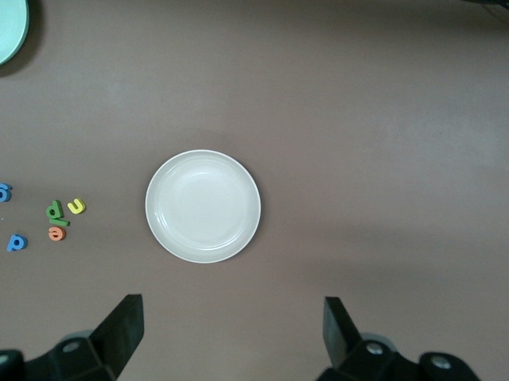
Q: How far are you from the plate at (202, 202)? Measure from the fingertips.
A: 0.396 m
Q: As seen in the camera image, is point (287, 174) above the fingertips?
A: yes
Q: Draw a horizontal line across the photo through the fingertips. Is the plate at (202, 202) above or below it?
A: above
